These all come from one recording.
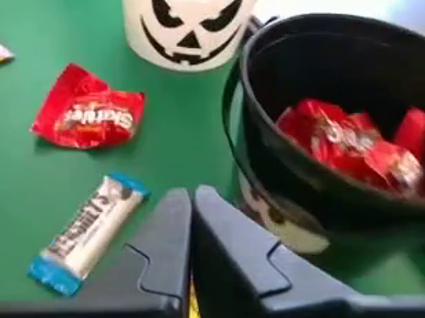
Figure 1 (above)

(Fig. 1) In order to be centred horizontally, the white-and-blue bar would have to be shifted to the right.
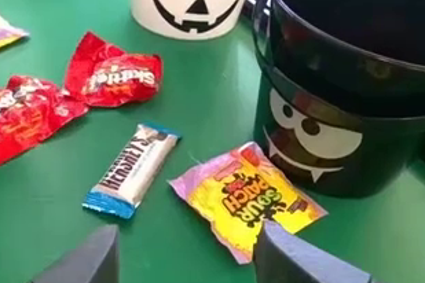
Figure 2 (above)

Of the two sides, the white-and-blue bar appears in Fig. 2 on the left.
